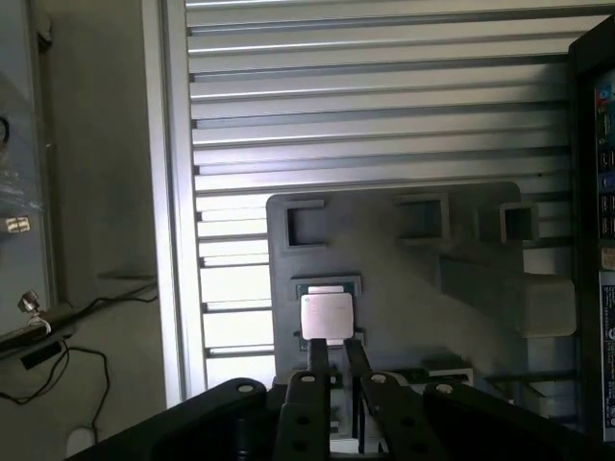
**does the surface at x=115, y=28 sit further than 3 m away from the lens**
Nope

